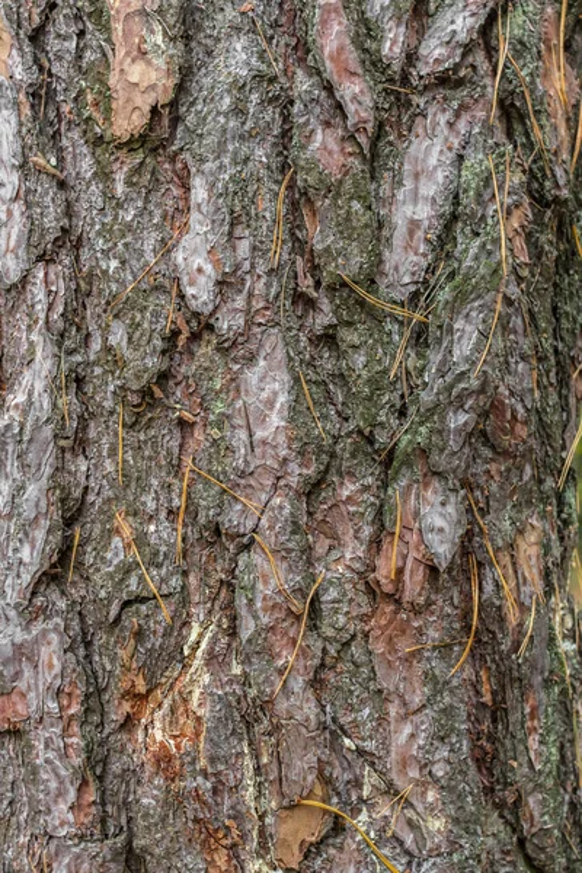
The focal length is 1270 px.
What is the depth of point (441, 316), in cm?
44.9
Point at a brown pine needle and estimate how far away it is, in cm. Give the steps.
Location: (493, 559)
Edge pixels: (466, 486), (515, 620)
Span in pixels = sqrt((515 - 466)^2 + (620 - 486)^2) = 143 px
True span ≈ 5.2 cm
Distance = focal length * true span / span in pixels = 1270 * 5.2 / 143 = 46.2 cm
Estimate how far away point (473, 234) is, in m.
0.448
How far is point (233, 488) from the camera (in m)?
0.451
